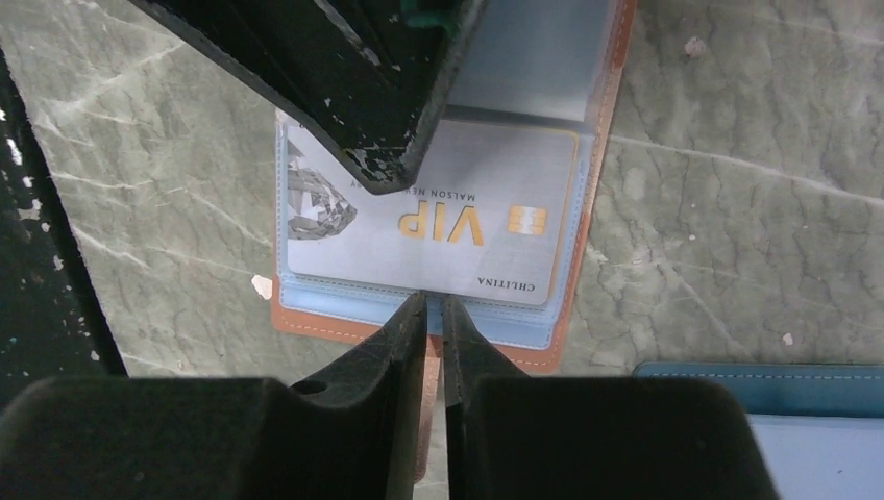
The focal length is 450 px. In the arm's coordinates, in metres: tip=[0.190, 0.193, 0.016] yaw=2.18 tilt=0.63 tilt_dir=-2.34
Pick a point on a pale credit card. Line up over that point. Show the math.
Pale credit card: at (459, 234)
Going straight down, the gripper lands at: (438, 293)
Error right in the picture ≈ 0.008 m
Error up in the picture ≈ 0.024 m
Picture right, in the arm's axes = (cos(yaw), sin(yaw)) = (cos(2.18), sin(2.18)) = (-0.572, 0.820)
Picture up, in the arm's axes = (-sin(yaw), cos(yaw)) = (-0.820, -0.572)
Move = error right × picture right + error up × picture up = 0.008 × (-0.572, 0.820) + 0.024 × (-0.820, -0.572) = (-0.024, -0.007) m
New position = tip + move = (0.190, 0.193) + (-0.024, -0.007) = (0.166, 0.186) m
Distance to move = √((-0.024)² + (-0.007)²) = 0.025 m
Lined up to begin with (within 0.02 m)? 0.025 ≥ 0.02, so no
